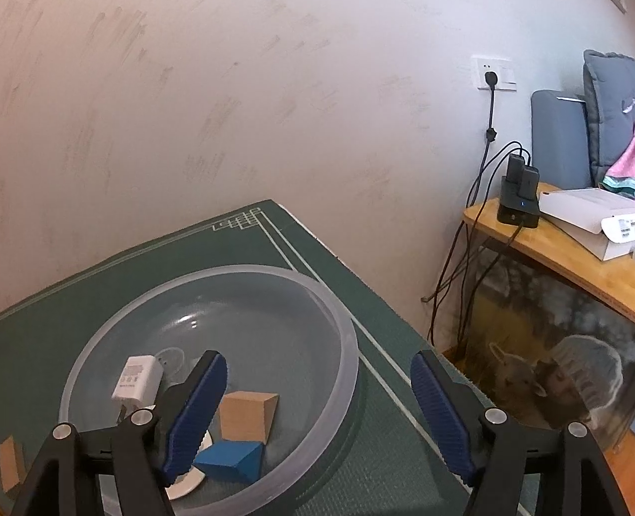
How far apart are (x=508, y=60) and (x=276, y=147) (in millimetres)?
652

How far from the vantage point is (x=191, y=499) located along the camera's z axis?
11.9 centimetres

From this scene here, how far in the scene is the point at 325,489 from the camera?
123 millimetres

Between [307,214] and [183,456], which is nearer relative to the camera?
[183,456]

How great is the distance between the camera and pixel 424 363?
95 mm

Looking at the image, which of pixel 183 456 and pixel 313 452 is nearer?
pixel 183 456

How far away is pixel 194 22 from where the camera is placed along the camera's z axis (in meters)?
0.365

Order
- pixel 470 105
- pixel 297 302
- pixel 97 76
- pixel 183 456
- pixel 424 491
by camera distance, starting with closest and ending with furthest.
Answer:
pixel 183 456 < pixel 424 491 < pixel 297 302 < pixel 97 76 < pixel 470 105

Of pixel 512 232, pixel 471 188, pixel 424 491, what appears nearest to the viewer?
pixel 424 491

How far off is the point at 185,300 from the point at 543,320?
2.058ft

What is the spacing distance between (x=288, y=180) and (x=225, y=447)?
1.502ft

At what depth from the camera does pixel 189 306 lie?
259mm

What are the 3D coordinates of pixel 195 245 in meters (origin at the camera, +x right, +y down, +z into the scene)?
(-0.174, -0.020, 0.416)

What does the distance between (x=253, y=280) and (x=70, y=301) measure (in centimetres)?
32.4

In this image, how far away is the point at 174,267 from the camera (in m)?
0.364

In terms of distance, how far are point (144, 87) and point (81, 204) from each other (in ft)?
0.739

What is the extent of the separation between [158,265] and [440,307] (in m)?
0.673

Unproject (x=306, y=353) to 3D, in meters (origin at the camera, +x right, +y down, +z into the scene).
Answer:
(-0.008, 0.066, 0.206)

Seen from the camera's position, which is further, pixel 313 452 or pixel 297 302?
pixel 297 302

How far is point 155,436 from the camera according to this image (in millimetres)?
62

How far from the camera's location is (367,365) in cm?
19.2

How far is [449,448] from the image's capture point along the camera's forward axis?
0.067m

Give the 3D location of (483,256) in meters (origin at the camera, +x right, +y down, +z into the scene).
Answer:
(0.368, -0.006, 0.610)
